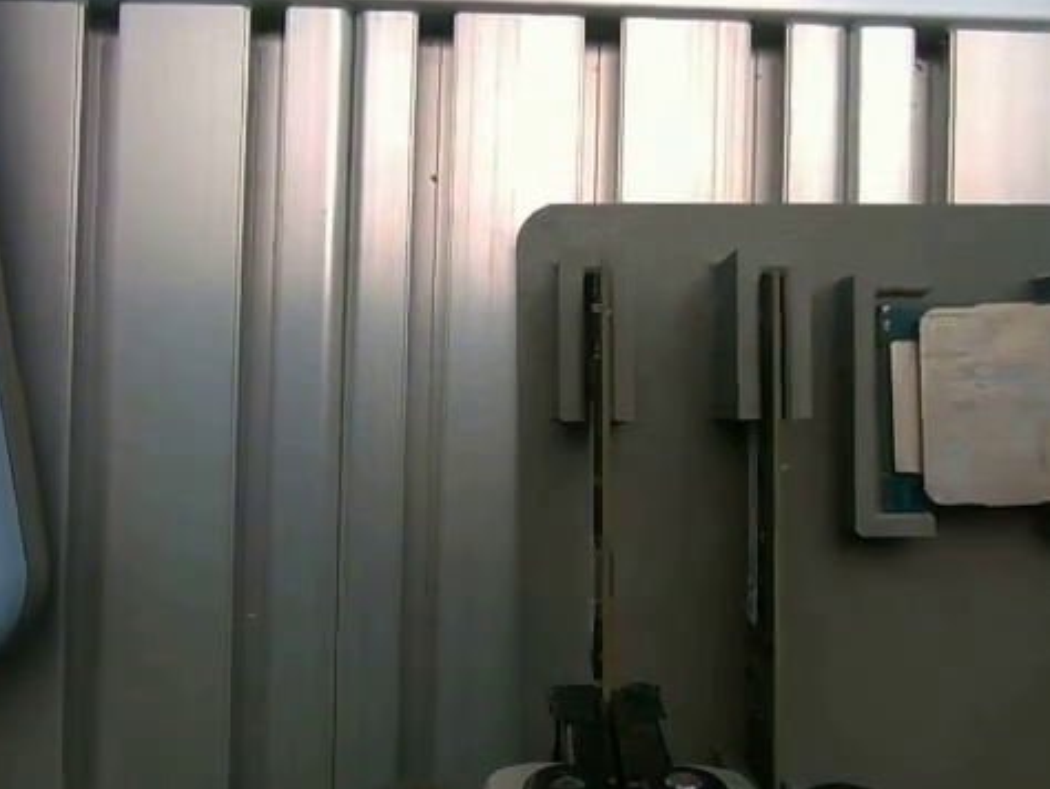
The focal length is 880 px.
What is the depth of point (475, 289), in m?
0.206
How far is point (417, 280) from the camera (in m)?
0.209
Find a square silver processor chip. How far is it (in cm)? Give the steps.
Position in the image: (1009, 388)
Edges: (1016, 304), (1016, 506)
Apparent size = 506 − 304 = 202 px
Physical size ≈ 4.3 cm
Distance = focal length × physical size ÷ apparent size = 880 × 4.3 ÷ 202 = 18.7 cm
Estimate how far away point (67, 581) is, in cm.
20.4
